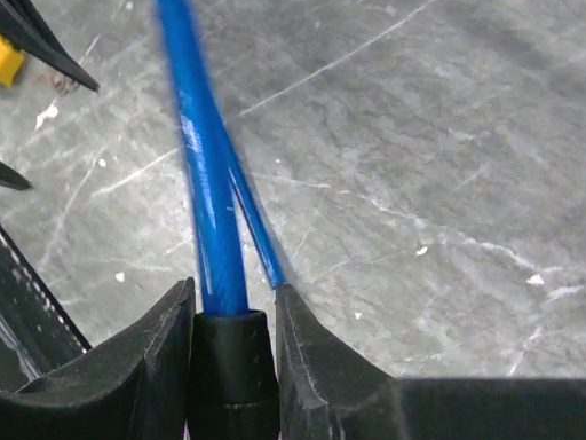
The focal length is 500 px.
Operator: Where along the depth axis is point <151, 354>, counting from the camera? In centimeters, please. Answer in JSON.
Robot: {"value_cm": 8.8}
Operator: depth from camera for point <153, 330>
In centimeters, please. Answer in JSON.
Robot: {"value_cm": 10.1}
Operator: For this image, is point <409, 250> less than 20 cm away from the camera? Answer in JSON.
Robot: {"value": false}
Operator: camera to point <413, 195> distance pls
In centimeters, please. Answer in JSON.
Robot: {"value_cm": 36.8}
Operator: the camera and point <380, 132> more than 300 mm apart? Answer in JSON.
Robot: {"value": true}
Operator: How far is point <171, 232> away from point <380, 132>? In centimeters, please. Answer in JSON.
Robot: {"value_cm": 19.4}
